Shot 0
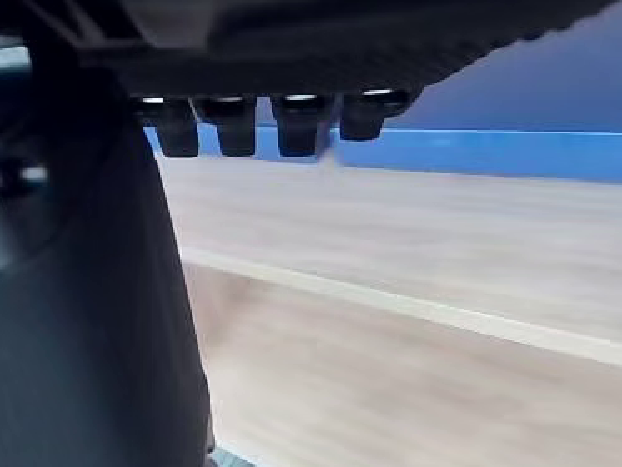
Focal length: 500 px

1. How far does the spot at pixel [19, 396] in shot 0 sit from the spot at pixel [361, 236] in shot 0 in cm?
30.4 cm.
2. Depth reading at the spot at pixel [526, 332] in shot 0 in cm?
28.1 cm.
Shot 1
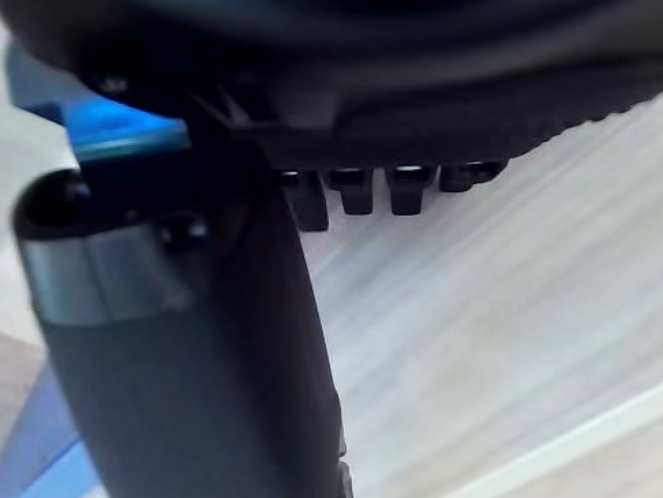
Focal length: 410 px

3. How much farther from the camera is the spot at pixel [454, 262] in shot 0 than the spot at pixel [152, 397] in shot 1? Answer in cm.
26.4 cm.
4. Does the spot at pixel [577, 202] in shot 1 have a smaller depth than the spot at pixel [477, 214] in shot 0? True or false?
True.
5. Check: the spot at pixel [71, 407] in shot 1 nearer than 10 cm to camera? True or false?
True.
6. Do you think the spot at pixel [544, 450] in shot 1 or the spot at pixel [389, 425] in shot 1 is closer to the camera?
The spot at pixel [544, 450] in shot 1.
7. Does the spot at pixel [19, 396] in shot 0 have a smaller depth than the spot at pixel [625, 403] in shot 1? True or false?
True.
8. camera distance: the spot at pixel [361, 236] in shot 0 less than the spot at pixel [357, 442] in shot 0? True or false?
True.
